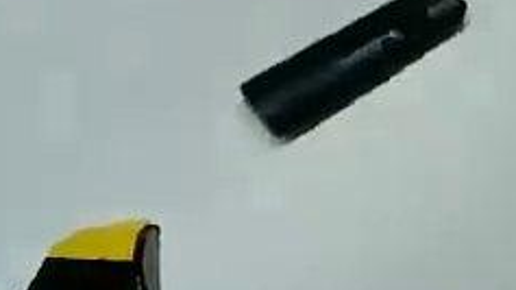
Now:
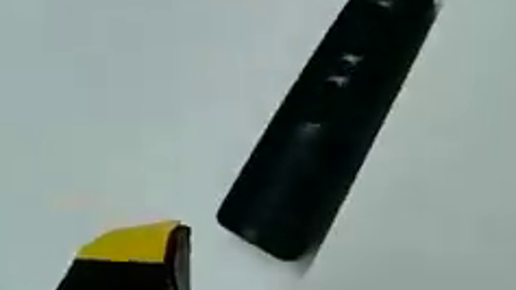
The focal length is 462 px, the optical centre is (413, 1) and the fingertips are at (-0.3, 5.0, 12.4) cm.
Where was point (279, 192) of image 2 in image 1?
[290, 92]
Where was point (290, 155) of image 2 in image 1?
[313, 74]
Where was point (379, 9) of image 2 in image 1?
[420, 10]
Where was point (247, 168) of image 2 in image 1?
[277, 67]
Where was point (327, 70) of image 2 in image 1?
[364, 32]
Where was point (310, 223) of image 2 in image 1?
[300, 121]
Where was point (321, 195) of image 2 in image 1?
[315, 109]
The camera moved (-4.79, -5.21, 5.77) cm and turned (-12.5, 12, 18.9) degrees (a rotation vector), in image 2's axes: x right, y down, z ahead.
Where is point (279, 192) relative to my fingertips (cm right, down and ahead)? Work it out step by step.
In image 1: (290, 92)
Lens distortion: too large to triangulate
Depth ≈ 16.9 cm
Right of the camera ≈ -5.4 cm
Down from the camera ≈ 7.7 cm
From the fingertips = (right, down, depth) - fingertips = (-5.4, 7.7, 16.9) - (-0.3, 5.0, 12.4) = (-5.1, 2.7, 4.5) cm
Between the fingers? no
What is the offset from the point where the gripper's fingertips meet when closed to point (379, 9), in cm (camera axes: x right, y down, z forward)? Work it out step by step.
In image 1: (420, 10)
Lens distortion: small
Corrected for the turn = (420, 10) rotated by (12.5, -12, -18.9) degrees = (308, -78)
Parallax in y = -78 - 9 = -87 px
Pixels from centre = -78 - 1 = -79 px
Depth = (focal length · move down - pixels from centre · move ahead) / parallax = (462 · (-5.21) - (-79) · 5.77) / (-87) = (-2407.02 - (-455.83)) / (-87) = -1951.19 / (-87) = 22.4 cm
Right of the camera = (x - centre x) · depth / focal length = (379 - 413) · 22.4 / 462 = -1.6 cm
Down from the camera = (y - centre y) · depth / focal length = (9 - 1) · 22.4 / 462 = 0.4 cm
From the fingertips = (right, down, depth) - fingertips = (-1.6, 0.4, 22.4) - (-0.3, 5.0, 12.4) = (-1.3, -4.6, 10.0) cm
Between the fingers? no
